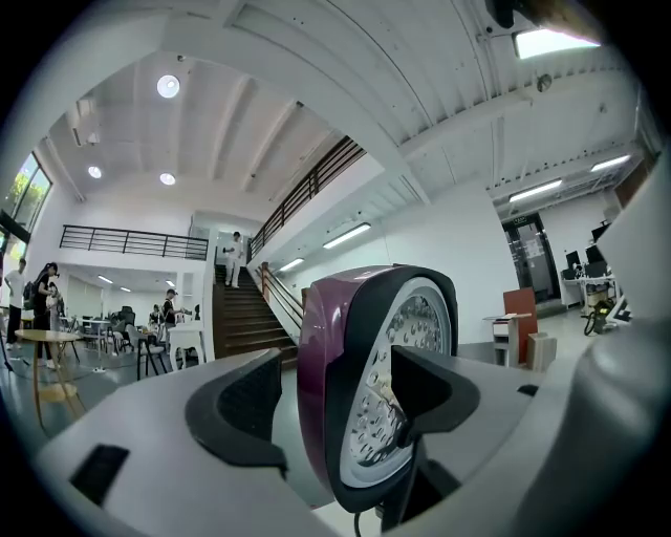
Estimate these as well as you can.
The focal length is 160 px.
Camera distance of point (269, 284)? Measure in centimeters. Digits only.
400
Which of these is closer to the viewer: point (458, 296) or point (329, 171)?
point (458, 296)
Is point (245, 336) less than 500 cm out from the lens?
Yes
For this image, determine the depth of point (470, 344). Measure in centimeters. Digits only.
183
point (278, 170) further from lens than point (424, 162)
Yes
